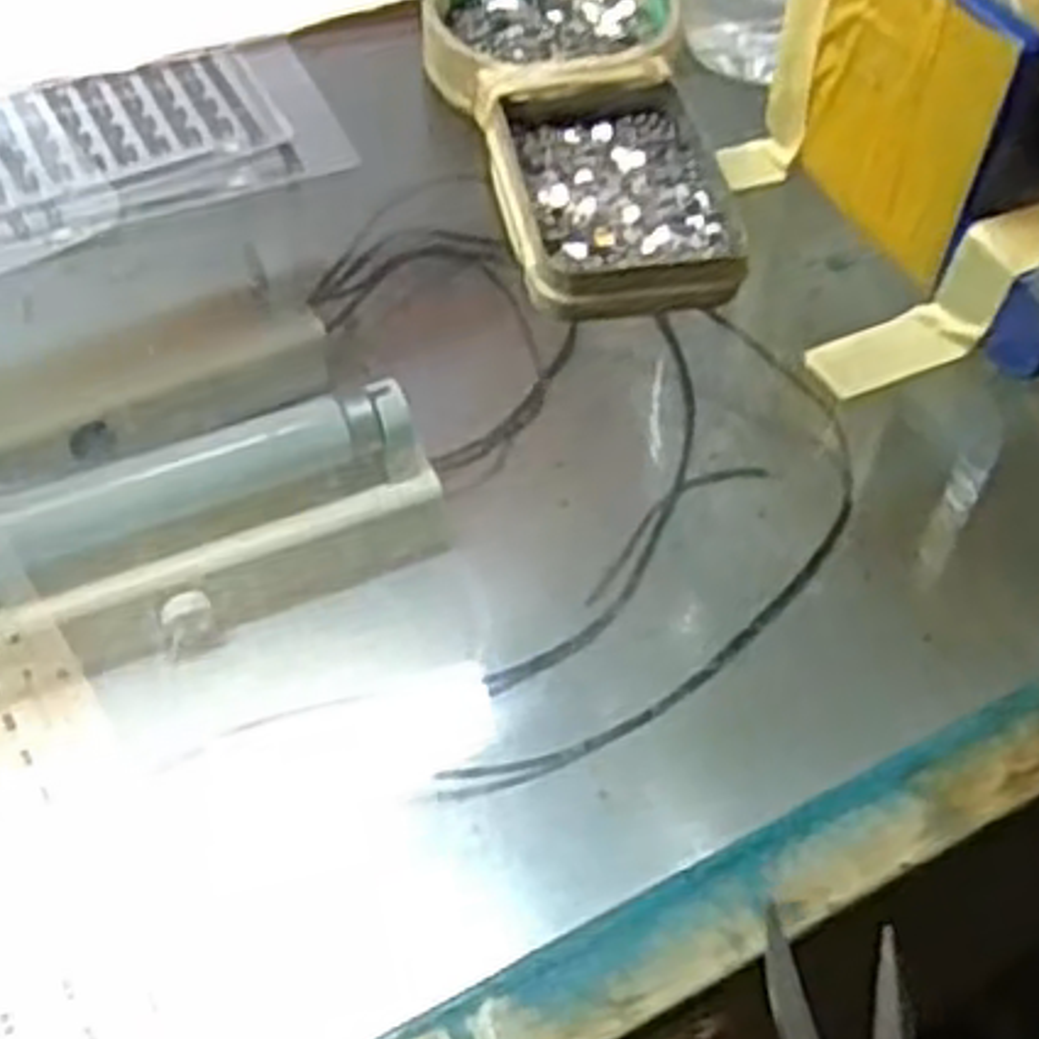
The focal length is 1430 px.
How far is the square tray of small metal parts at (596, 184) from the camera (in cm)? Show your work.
Endpoints: (493, 199), (729, 199)
Physical size: about 6.9 cm
Size in pixels = 729 - 493 = 236 px
Distance from the camera = focal length * physical size / size in pixels = 1430 * 6.9 / 236 = 41.8 cm
